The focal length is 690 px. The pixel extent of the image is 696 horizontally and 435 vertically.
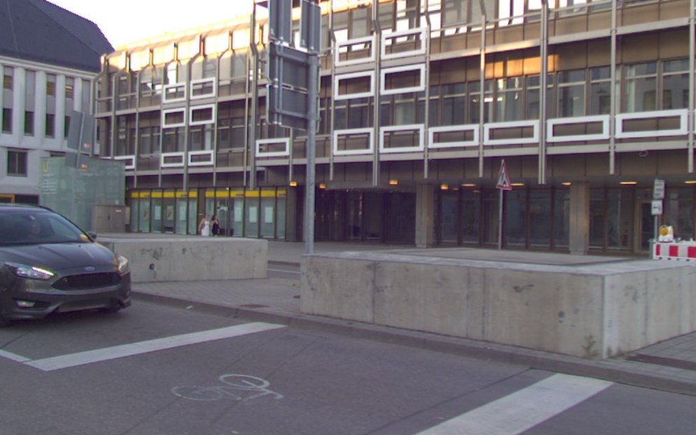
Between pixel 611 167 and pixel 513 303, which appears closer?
pixel 513 303

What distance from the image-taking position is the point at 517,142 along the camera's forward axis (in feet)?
87.1

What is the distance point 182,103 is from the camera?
42.1 meters

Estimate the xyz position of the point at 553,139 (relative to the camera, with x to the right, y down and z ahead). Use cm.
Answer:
(758, -281, 2574)

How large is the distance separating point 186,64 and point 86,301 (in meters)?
37.5

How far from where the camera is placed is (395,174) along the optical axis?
1221 inches

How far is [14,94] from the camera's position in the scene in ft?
176

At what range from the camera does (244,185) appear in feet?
127

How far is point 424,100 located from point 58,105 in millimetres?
37593

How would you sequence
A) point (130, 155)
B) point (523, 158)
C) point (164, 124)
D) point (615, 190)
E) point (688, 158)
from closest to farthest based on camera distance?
1. point (688, 158)
2. point (523, 158)
3. point (615, 190)
4. point (164, 124)
5. point (130, 155)

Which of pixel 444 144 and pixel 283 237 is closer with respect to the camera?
pixel 444 144

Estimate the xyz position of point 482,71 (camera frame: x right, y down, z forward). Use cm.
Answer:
(531, -562, 2748)

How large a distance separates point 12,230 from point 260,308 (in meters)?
4.65

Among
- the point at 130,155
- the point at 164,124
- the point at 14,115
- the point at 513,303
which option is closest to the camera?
the point at 513,303

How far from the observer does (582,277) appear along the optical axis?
651cm

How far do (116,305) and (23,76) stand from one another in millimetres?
51988

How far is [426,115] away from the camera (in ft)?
94.9

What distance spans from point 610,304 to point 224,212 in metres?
36.2

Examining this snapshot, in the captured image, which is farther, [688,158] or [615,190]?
[615,190]

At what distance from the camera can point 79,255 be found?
8.47m

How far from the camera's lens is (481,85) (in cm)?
2946

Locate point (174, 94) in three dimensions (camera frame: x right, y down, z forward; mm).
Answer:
(-11159, -7663, 44112)

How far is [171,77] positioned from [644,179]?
33372 mm
